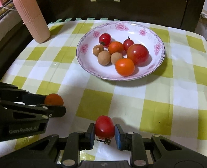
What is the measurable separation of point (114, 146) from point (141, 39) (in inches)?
9.48

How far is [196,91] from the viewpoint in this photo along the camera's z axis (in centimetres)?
19.1

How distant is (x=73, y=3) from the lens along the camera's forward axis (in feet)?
1.11

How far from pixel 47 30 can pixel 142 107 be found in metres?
0.35

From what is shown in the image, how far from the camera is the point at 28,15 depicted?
0.797ft

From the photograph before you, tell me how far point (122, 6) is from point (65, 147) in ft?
1.22

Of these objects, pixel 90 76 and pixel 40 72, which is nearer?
pixel 90 76

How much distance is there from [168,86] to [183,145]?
0.11 metres

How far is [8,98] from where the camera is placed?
135mm

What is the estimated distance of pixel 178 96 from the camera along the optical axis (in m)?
0.19

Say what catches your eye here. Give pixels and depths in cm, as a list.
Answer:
- white flowered plate [160, 39]: 23.0 cm
- red tomato [104, 127]: 12.8 cm
- pink ribbed cylinder [31, 17]: 25.2 cm
- fruit [53, 99]: 17.6 cm

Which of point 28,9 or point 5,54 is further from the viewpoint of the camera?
point 5,54

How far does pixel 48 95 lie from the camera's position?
0.18 metres

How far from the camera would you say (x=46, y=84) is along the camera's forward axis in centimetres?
25.0

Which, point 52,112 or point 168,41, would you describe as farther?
point 168,41

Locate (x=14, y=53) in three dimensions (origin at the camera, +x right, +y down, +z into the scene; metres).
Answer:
(-0.308, -0.117, 0.327)

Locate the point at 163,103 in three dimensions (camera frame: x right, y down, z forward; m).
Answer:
(0.106, 0.032, 0.193)

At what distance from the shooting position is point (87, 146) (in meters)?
0.09
